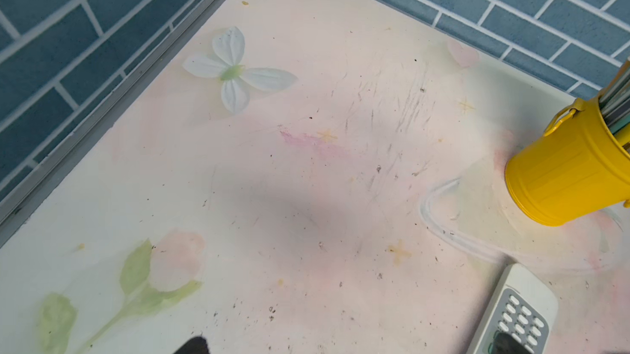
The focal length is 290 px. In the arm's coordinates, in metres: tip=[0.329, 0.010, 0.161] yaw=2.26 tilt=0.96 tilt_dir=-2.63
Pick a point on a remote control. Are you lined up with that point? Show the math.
Remote control: at (522, 309)
Going straight down, the gripper lands at: (295, 343)
Gap right in the image ≈ 0.207 m
Gap up in the image ≈ 0.024 m
Image right, in the arm's axes = (cos(yaw), sin(yaw)) = (cos(2.26), sin(2.26)) = (-0.636, 0.772)
Image up, in the arm's axes = (-sin(yaw), cos(yaw)) = (-0.772, -0.636)
Move = gap right · image right + gap up · image up = 0.207 · (-0.636, 0.772) + 0.024 · (-0.772, -0.636) = (-0.150, 0.145) m
Target = tip + move = (0.329, 0.010) + (-0.150, 0.145) = (0.179, 0.155) m
Distance to move = √((-0.150)² + 0.145²) = 0.209 m
Lined up (within 0.02 m)? 0.209 ≥ 0.02, so no
